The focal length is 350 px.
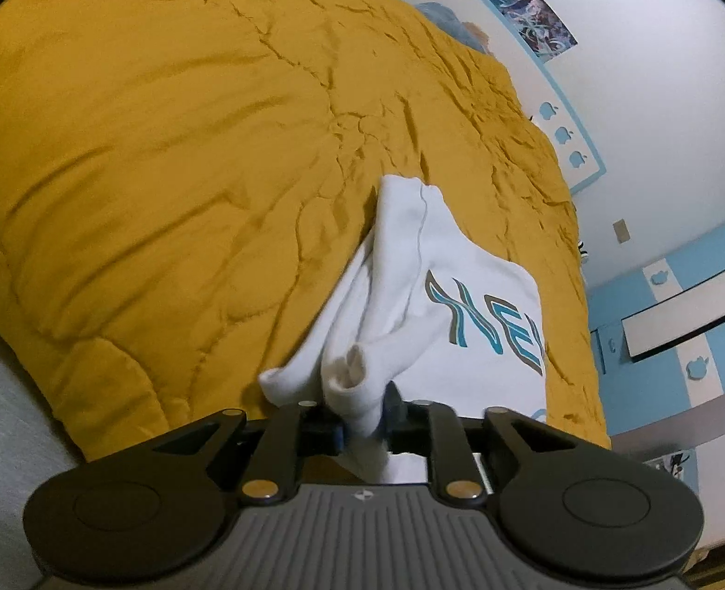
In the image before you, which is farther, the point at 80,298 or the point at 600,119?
the point at 600,119

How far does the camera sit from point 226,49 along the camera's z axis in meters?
0.219

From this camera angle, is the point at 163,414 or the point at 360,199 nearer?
the point at 163,414

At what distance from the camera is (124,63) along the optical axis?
0.141m

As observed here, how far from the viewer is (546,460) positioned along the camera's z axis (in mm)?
62

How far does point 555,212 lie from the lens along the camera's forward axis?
139.5 centimetres

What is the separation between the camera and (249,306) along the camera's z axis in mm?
169

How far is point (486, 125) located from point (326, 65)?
1.131 metres

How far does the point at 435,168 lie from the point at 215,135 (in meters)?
0.348

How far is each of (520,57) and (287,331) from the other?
6.976 feet

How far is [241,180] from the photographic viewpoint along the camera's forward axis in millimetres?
187

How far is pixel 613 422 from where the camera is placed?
4.280 feet

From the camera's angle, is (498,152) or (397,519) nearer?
(397,519)

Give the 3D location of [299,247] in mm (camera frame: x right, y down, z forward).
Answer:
(-37, -28, 202)

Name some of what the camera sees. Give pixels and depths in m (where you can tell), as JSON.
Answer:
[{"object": "white shirt", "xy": [408, 293]}, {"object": "bedspread", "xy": [175, 181], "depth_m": 0.154}]

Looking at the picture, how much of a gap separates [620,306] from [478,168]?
175.1cm

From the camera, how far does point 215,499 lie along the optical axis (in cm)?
5.2

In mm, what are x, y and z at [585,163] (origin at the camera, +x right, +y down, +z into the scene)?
(1357, -815, 1683)
